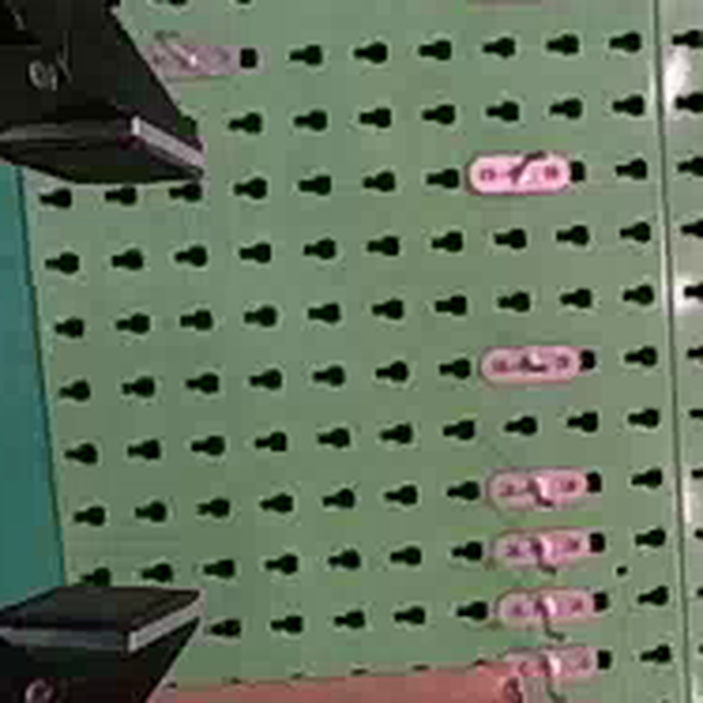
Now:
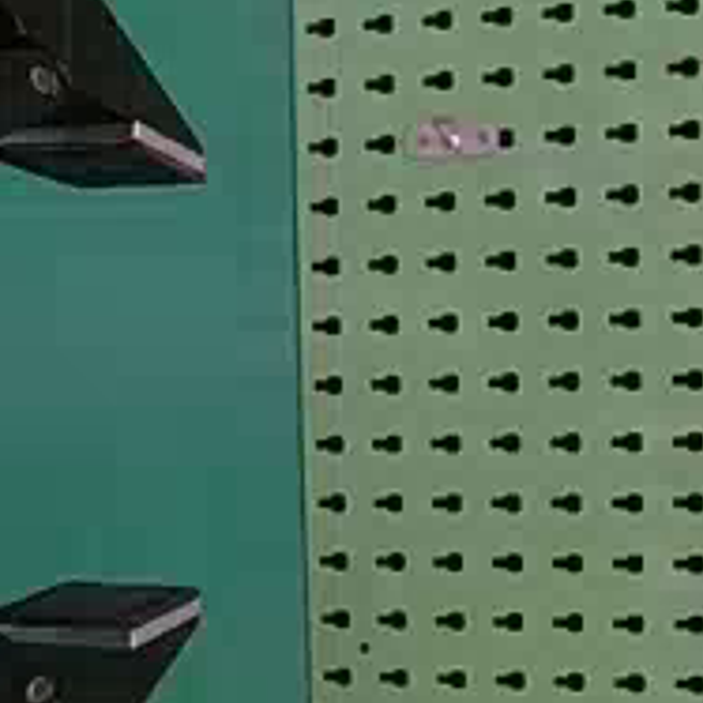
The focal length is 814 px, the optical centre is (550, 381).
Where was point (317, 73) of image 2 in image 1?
out of view
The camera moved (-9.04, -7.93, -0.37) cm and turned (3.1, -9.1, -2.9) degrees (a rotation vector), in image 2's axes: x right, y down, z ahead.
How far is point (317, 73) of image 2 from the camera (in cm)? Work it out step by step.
In image 1: out of view, so can't triangulate
Depth: about 73.1 cm
